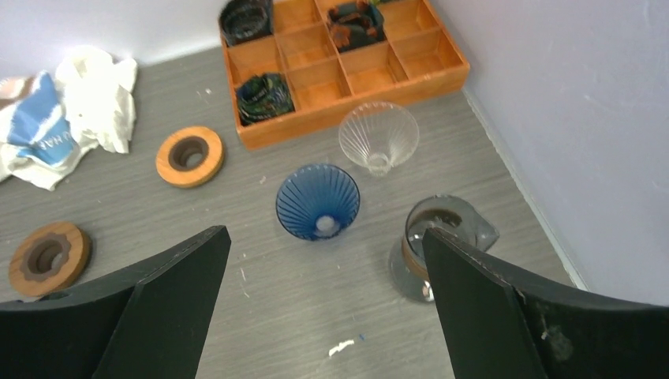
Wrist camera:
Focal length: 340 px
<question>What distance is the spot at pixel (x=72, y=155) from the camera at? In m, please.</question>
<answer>That's 0.524m.</answer>
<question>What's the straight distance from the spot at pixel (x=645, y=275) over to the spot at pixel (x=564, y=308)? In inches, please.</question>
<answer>approx 15.2in</answer>
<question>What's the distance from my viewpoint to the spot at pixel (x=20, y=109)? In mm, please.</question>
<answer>483mm from the camera.</answer>
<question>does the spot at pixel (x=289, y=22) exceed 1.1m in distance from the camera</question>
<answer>no</answer>
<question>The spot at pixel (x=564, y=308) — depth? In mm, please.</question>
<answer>It's 62mm away.</answer>
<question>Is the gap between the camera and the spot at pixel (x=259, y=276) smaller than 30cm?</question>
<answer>no</answer>
